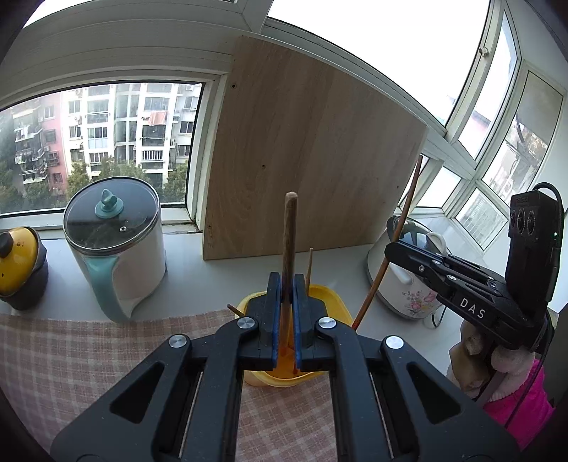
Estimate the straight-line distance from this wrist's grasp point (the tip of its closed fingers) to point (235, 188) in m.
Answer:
0.267

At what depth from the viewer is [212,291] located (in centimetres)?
37.8

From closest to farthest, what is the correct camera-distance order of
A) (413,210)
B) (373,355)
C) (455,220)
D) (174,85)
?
(373,355)
(174,85)
(413,210)
(455,220)

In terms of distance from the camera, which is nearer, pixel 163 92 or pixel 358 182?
pixel 163 92

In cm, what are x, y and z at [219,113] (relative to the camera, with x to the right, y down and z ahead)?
(-9.7, -16.4, 28.5)

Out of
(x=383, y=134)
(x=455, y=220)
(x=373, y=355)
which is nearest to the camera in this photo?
(x=373, y=355)

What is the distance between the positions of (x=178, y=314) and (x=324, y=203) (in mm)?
370

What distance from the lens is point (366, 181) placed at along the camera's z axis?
0.496m

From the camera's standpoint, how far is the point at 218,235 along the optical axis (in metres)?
0.405

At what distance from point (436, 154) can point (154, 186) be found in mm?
952

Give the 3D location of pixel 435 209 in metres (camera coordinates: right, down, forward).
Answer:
(1.007, -0.097, 1.211)

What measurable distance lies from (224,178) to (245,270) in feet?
0.649

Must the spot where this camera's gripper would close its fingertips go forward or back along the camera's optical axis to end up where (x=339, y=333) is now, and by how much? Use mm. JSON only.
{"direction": "back", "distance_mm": 58}

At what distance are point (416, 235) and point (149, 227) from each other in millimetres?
575

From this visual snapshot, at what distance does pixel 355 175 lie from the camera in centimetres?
46.8

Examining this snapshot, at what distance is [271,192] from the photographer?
40.1cm

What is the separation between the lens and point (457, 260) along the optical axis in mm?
158

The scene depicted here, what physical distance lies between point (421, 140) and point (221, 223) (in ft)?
1.854

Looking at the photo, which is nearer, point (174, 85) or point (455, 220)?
point (174, 85)

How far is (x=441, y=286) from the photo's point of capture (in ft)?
0.398

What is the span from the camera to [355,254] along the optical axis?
1.977 ft

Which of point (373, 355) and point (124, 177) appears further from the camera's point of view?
point (124, 177)

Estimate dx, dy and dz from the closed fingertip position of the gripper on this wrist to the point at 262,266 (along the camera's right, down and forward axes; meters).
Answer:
(-0.048, 0.056, 0.335)

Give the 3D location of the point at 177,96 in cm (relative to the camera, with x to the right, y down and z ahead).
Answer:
(-19.4, -23.2, 31.3)

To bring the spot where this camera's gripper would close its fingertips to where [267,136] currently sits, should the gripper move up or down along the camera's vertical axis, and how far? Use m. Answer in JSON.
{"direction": "up", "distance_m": 0.177}

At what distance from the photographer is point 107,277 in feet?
0.628

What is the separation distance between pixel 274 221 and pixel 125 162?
344 mm
